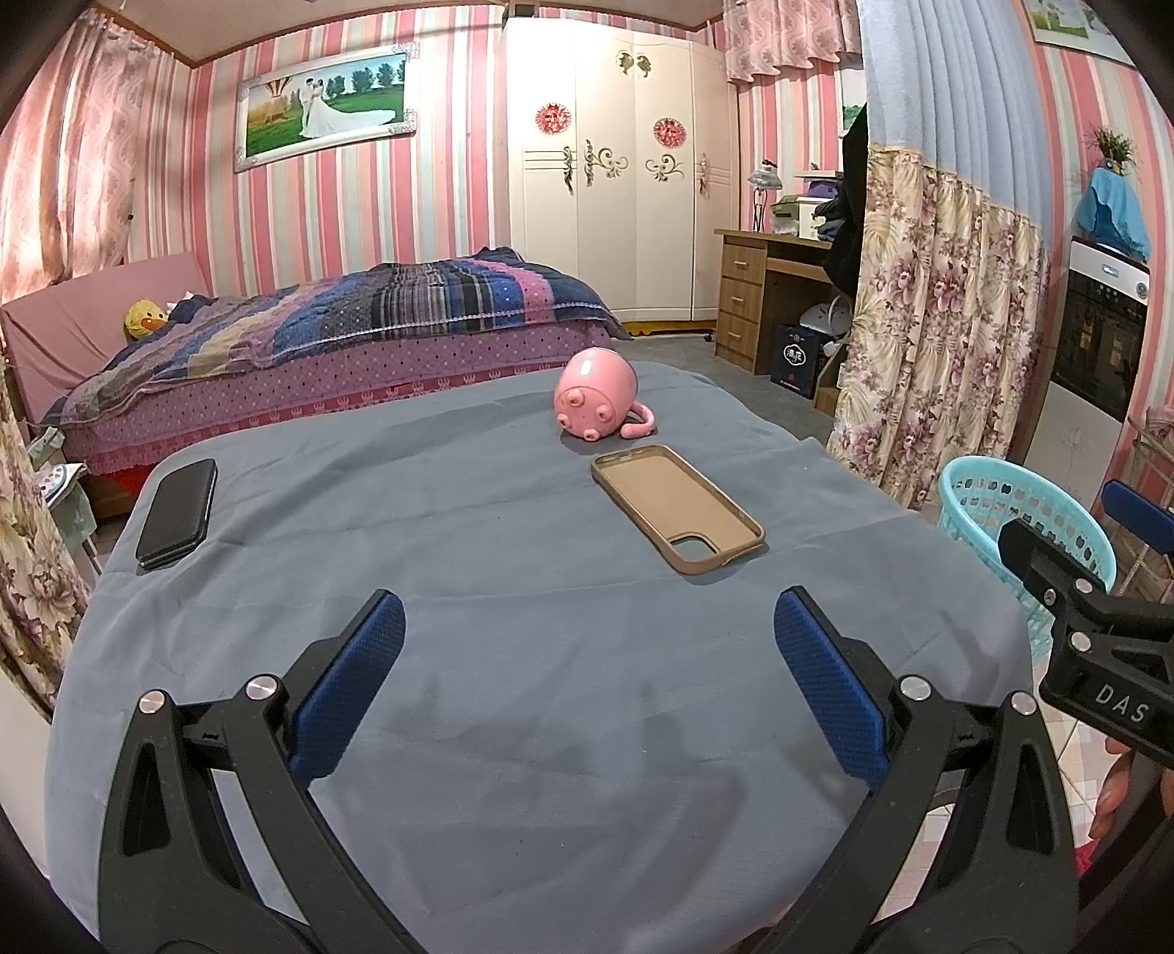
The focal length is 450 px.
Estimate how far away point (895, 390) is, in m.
0.861
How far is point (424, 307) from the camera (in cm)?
117.7
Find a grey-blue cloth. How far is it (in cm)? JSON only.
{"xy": [588, 756], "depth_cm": 17.4}
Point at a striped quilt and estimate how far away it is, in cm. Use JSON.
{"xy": [495, 289], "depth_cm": 124.5}
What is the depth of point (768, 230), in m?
2.287
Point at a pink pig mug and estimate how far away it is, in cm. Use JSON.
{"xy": [596, 385], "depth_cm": 41.7}
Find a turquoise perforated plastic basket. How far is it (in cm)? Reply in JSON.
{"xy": [968, 481], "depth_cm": 39.6}
